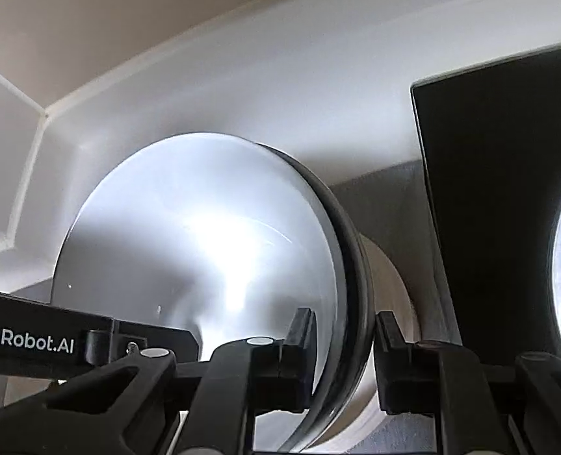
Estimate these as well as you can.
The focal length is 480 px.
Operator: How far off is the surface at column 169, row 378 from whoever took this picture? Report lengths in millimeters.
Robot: Looks like 85mm.
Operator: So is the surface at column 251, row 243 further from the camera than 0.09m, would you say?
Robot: yes
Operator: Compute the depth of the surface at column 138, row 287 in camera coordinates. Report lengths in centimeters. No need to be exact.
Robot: About 18cm.
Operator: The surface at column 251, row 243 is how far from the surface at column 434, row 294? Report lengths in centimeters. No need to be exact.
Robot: Approximately 11cm.
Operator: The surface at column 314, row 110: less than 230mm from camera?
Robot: no
